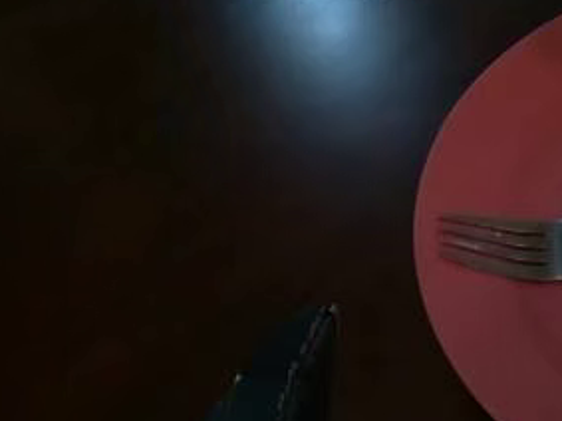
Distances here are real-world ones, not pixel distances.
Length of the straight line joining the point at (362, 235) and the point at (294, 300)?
3.4 centimeters
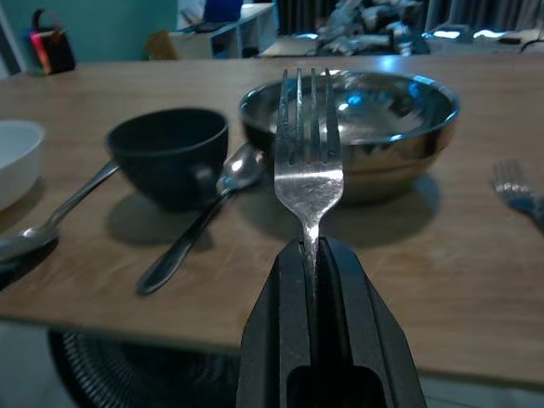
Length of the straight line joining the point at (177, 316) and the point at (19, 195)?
21.5 centimeters
